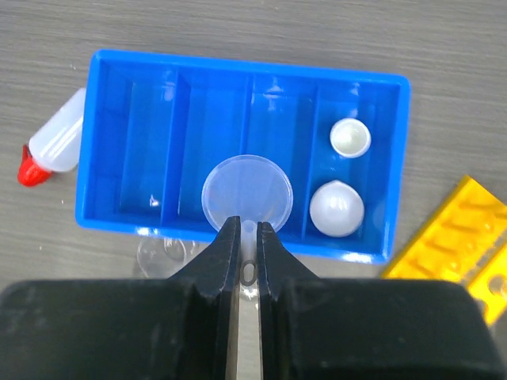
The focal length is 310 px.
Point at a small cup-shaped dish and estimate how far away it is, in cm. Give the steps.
Location: (350, 136)
Edges: (329, 138), (370, 138)
Apparent size = 370 - 329 = 41 px
True size ≈ 4.7 cm
Depth = focal length * true size / apparent size = 310 * 4.7 / 41 = 35.5 cm
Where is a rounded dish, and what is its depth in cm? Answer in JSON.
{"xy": [337, 208], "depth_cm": 38.3}
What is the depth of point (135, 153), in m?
0.418
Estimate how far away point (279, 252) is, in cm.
9.9
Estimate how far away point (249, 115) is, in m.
0.406
